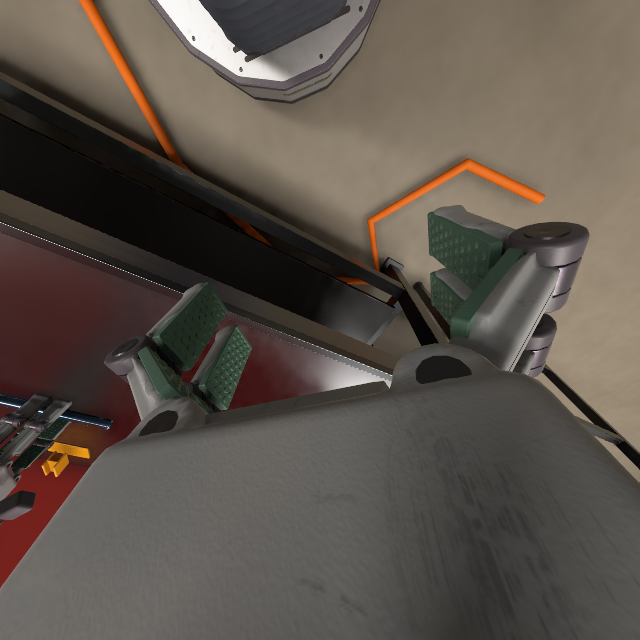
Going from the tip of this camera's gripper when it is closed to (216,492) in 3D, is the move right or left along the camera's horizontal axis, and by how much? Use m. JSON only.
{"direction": "left", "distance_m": 0.016}

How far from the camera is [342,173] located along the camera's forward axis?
2.966ft

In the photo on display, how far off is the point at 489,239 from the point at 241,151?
1.058 meters

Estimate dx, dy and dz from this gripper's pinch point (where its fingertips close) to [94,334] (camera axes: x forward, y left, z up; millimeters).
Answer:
(195, 316, -35)

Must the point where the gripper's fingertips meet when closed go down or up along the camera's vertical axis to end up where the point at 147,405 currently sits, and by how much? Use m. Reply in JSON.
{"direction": "down", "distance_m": 0.039}

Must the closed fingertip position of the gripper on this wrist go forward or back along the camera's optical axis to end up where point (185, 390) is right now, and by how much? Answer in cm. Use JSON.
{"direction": "back", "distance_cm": 5.8}

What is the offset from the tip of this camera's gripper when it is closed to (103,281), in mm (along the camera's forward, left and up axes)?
(147, 259, 31)

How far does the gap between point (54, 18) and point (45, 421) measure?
1150mm

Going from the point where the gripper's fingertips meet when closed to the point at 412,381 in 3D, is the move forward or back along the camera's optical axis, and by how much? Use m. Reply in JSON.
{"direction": "back", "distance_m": 0.090}

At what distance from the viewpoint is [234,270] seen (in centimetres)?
78.2

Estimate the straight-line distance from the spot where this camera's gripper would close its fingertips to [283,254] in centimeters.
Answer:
66.1

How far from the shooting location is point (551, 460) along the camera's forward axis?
0.95 inches

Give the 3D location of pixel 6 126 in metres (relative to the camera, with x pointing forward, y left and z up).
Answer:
(0.567, 0.766, 0.473)

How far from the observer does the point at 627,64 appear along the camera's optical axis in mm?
729

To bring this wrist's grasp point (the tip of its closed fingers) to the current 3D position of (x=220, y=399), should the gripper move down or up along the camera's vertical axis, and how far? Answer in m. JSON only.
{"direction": "down", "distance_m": 0.054}

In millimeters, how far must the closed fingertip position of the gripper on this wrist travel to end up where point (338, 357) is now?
209

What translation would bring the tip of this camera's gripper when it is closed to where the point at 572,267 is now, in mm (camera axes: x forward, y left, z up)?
(-70, -62, -2)

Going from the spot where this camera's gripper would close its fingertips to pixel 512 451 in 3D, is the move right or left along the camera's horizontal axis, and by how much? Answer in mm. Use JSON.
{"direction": "right", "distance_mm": 19}

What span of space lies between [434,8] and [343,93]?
1.008 ft

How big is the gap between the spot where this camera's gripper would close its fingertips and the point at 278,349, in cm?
22.5
